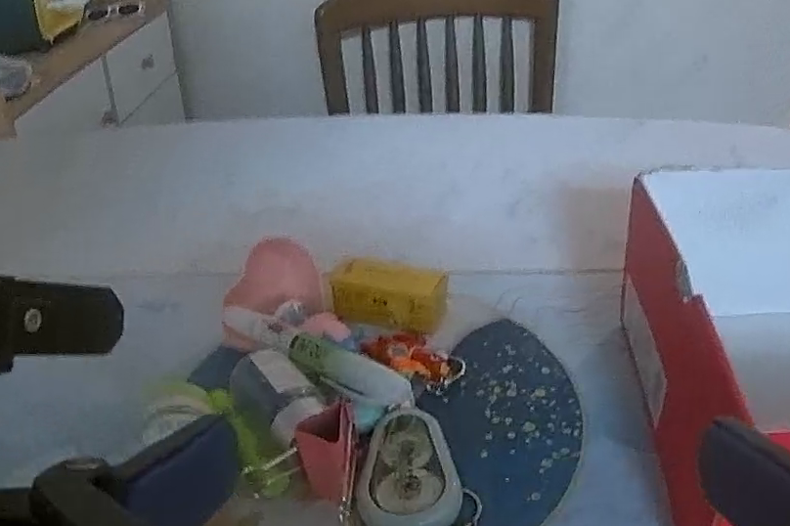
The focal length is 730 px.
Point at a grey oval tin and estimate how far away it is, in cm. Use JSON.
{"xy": [408, 470], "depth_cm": 36.0}
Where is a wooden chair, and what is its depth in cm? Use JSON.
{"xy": [435, 46], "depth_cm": 139.8}
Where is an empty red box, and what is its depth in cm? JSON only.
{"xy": [696, 368], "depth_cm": 31.5}
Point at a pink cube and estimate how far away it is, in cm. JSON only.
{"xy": [326, 447], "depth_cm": 33.6}
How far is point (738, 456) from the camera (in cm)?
11.0
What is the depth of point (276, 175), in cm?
68.2
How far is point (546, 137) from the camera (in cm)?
73.7
